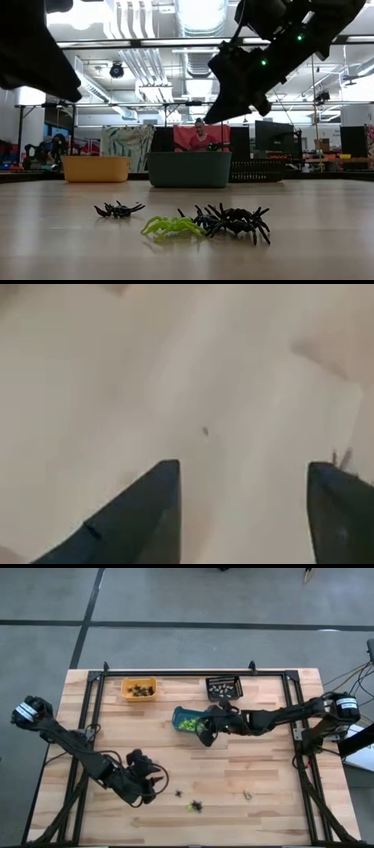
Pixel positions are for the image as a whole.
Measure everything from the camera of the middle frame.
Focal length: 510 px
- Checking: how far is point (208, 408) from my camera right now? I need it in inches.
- Around 9.2 inches
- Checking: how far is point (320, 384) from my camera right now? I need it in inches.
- Around 9.7 inches
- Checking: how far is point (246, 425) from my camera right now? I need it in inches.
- Around 9.2 inches
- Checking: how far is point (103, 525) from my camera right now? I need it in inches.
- Around 3.0 inches
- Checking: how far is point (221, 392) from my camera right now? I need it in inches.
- Around 9.4 inches
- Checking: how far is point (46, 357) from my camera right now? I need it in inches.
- Around 9.2 inches
